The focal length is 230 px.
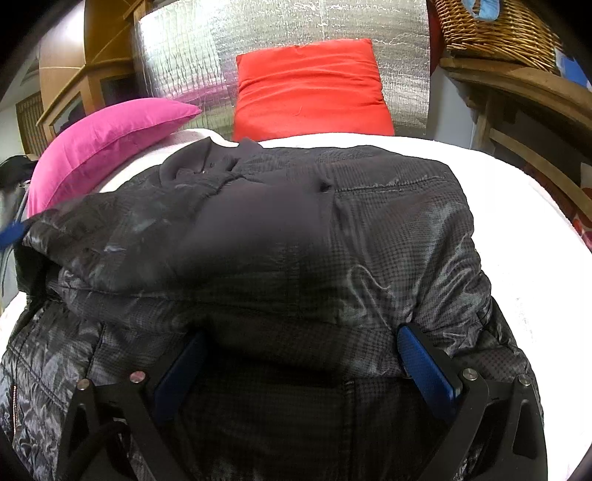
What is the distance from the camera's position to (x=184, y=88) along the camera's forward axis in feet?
1.745

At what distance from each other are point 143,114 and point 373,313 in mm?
396

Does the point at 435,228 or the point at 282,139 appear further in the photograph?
the point at 282,139

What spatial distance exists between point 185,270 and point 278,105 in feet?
1.592

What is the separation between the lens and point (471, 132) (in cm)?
57.2

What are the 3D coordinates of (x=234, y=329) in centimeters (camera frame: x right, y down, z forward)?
(-2.9, 3.2, 9.7)

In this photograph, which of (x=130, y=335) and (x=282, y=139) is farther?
(x=282, y=139)

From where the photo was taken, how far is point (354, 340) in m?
0.095

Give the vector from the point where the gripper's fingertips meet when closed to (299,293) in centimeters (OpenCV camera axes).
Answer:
(-0.1, -2.1, -2.5)

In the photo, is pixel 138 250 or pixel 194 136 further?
pixel 194 136

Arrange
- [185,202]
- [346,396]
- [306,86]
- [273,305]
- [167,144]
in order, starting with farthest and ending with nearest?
[306,86], [167,144], [185,202], [273,305], [346,396]

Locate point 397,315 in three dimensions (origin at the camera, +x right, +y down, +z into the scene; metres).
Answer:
(0.047, 0.027, 0.098)

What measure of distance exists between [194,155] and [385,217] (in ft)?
0.955

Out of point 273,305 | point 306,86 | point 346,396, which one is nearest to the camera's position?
point 346,396

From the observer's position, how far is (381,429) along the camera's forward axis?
7.0cm

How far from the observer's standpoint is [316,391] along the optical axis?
8.6 centimetres

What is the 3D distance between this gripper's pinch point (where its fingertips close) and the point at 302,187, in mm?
84

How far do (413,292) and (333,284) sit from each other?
4.0 cm

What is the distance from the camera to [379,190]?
135 millimetres

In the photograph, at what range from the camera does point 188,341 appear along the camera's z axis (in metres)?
0.084

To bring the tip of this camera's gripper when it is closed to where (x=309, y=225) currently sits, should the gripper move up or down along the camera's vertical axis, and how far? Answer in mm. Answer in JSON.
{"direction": "up", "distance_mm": 54}

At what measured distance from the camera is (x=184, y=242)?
0.115m

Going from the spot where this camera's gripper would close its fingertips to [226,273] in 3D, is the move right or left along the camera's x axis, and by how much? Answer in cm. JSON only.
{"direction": "left", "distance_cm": 3.7}

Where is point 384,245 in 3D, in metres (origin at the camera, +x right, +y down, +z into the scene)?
(0.043, -0.007, 0.110)

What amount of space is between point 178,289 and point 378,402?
4.37 inches

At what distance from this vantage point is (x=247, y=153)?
0.273 m

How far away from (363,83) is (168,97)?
63.9 cm
